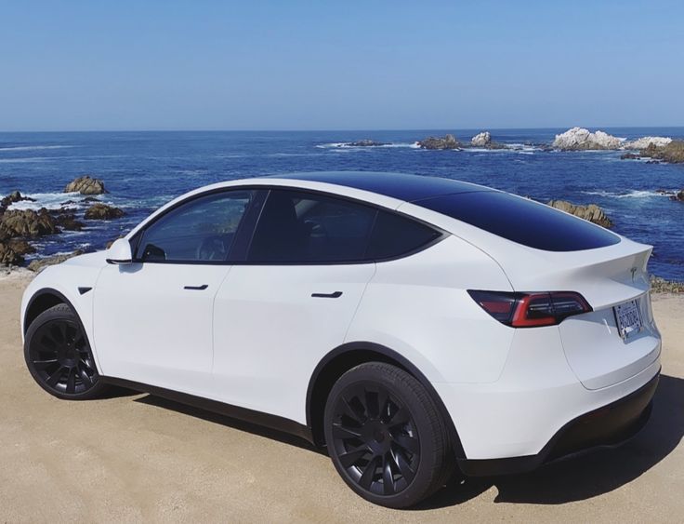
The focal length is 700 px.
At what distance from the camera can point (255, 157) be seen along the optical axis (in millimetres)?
78875

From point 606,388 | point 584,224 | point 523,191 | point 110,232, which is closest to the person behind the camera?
point 606,388

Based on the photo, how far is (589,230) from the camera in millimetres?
3730

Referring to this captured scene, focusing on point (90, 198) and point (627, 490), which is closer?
point (627, 490)

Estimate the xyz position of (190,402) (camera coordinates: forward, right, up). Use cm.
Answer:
(416, -91, -84)

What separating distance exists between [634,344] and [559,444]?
69cm

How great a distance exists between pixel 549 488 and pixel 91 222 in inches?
935

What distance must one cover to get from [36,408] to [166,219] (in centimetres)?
176

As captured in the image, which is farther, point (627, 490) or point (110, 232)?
point (110, 232)

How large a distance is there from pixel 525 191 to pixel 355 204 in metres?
37.5

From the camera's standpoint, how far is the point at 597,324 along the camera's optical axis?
3.13m

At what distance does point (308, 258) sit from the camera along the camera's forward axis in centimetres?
369

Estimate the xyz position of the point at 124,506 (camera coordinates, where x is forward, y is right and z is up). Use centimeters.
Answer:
(350, -109, -123)

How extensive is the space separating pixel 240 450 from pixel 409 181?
188 cm

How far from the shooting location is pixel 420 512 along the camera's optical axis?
3.37 metres

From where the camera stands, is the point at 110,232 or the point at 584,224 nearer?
the point at 584,224

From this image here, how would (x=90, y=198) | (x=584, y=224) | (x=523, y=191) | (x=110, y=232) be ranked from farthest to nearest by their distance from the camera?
1. (x=523, y=191)
2. (x=90, y=198)
3. (x=110, y=232)
4. (x=584, y=224)

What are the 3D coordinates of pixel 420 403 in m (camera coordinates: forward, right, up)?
(3.11, 0.35, -0.63)

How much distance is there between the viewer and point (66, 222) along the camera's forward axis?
77.7ft

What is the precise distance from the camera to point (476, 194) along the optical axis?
395cm

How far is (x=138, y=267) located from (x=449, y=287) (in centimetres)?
218

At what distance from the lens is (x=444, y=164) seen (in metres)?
67.2

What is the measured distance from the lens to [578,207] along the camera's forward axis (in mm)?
23750
